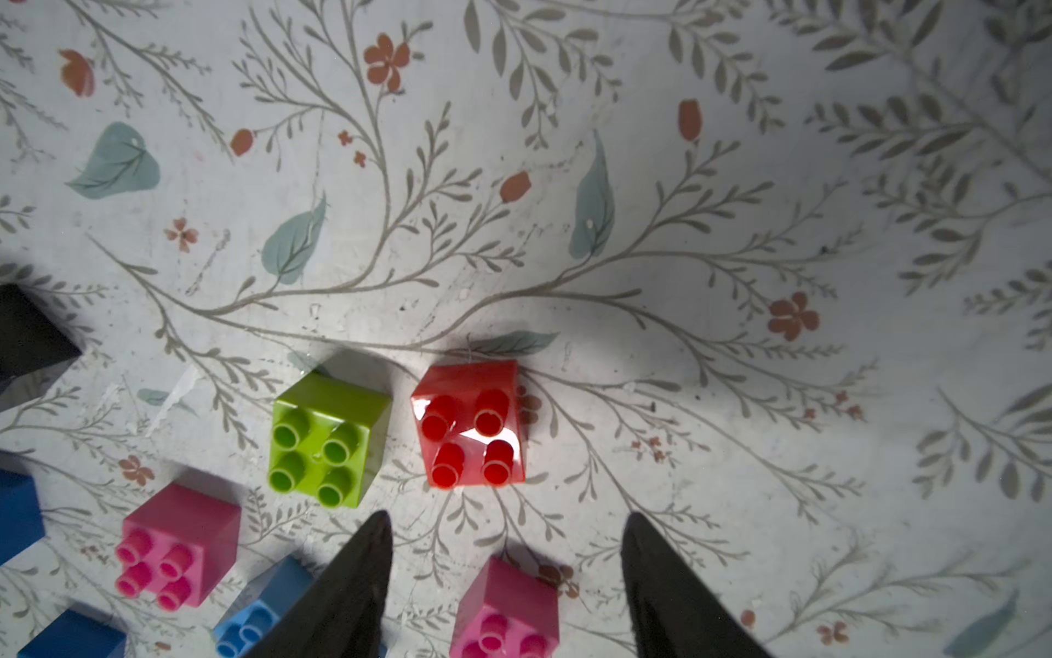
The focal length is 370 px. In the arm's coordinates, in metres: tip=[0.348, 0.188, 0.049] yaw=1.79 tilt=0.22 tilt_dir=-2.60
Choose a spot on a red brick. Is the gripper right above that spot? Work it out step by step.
Red brick: pixel (468, 423)
Spot straight below the gripper: (518, 477)
Gap right in the picture ≈ -0.015 m
Gap up in the picture ≈ 0.017 m
Picture right, in the arm's axes = (cos(yaw), sin(yaw)) = (cos(1.79), sin(1.79)) = (-0.217, 0.976)
Picture up, in the arm's axes = (-sin(yaw), cos(yaw)) = (-0.976, -0.217)
Move = gap right × picture right + gap up × picture up = -0.015 × (-0.217, 0.976) + 0.017 × (-0.976, -0.217) = (-0.013, -0.018) m
Goal = tip + move = (0.348, 0.188) + (-0.013, -0.018) = (0.335, 0.170) m
Length of the move = √((-0.013)² + (-0.018)²) = 0.022 m
Lined up (within 0.02 m)? 0.022 ≥ 0.02, so no
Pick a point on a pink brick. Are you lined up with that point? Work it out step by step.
Pink brick: pixel (507, 609)
Spot straight below the gripper: (518, 477)
Gap right in the picture ≈ -0.003 m
Gap up in the picture ≈ -0.057 m
Picture right, in the arm's axes = (cos(yaw), sin(yaw)) = (cos(1.79), sin(1.79)) = (-0.217, 0.976)
Picture up, in the arm's axes = (-sin(yaw), cos(yaw)) = (-0.976, -0.217)
Move = gap right × picture right + gap up × picture up = -0.003 × (-0.217, 0.976) + (-0.057) × (-0.976, -0.217) = (0.056, 0.009) m
Goal = tip + move = (0.348, 0.188) + (0.056, 0.009) = (0.404, 0.197) m
Length of the move = √(0.056² + 0.009²) = 0.057 m
Lined up (within 0.02 m)? 0.057 ≥ 0.02, so no
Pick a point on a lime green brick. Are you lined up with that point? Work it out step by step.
Lime green brick: pixel (326, 437)
Spot straight below the gripper: (518, 477)
Gap right in the picture ≈ -0.061 m
Gap up in the picture ≈ 0.010 m
Picture right, in the arm's axes = (cos(yaw), sin(yaw)) = (cos(1.79), sin(1.79)) = (-0.217, 0.976)
Picture up, in the arm's axes = (-sin(yaw), cos(yaw)) = (-0.976, -0.217)
Move = gap right × picture right + gap up × picture up = -0.061 × (-0.217, 0.976) + 0.010 × (-0.976, -0.217) = (0.003, -0.062) m
Goal = tip + move = (0.348, 0.188) + (0.003, -0.062) = (0.351, 0.126) m
Length of the move = √(0.003² + (-0.062)²) = 0.062 m
Lined up (within 0.02 m)? 0.062 ≥ 0.02, so no
